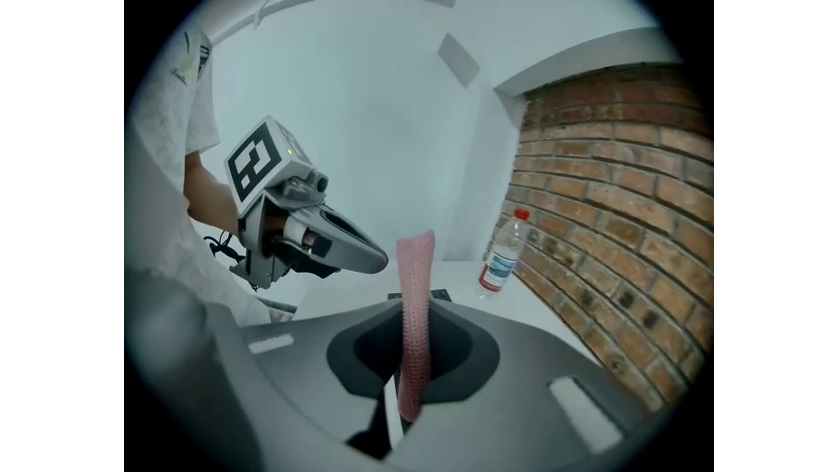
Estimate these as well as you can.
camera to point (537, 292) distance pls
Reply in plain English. The camera is separated from point (537, 292) by 33 cm.
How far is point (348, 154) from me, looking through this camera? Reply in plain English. Point (348, 154) sits 44 cm from the camera.
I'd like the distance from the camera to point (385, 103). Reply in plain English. The distance from the camera to point (385, 103) is 39 cm.
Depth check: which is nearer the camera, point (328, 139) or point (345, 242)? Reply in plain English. Between point (328, 139) and point (345, 242), the one that comes first in depth is point (345, 242).
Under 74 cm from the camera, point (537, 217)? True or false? True.
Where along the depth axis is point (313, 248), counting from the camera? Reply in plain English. The camera sees point (313, 248) at a depth of 10 cm.
